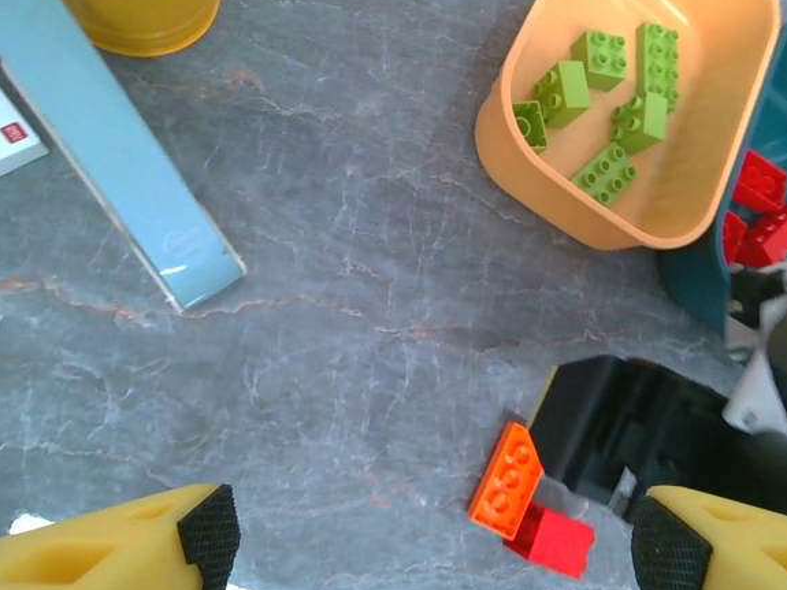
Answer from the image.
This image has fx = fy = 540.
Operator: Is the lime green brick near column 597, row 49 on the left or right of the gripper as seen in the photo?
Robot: Right
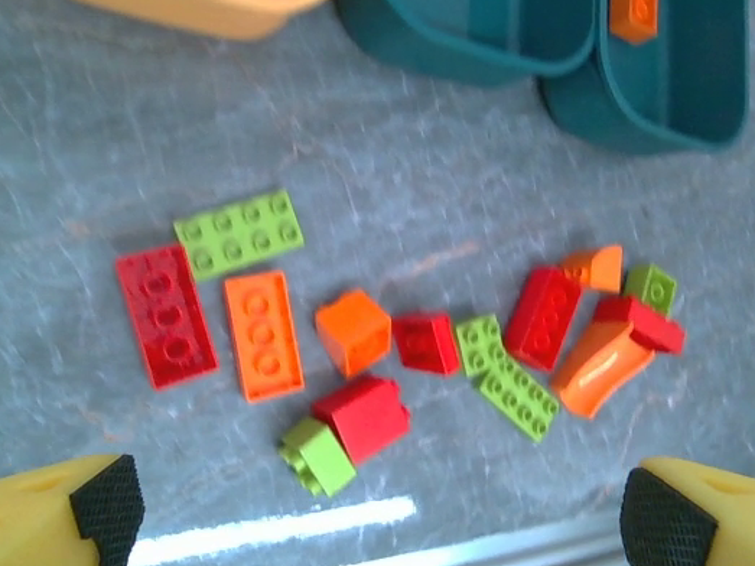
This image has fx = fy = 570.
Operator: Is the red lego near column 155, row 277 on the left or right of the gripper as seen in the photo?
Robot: Left
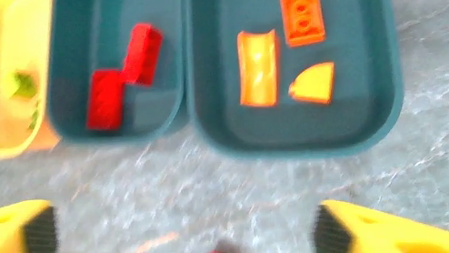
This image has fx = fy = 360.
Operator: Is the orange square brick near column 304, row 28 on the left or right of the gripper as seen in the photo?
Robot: Right
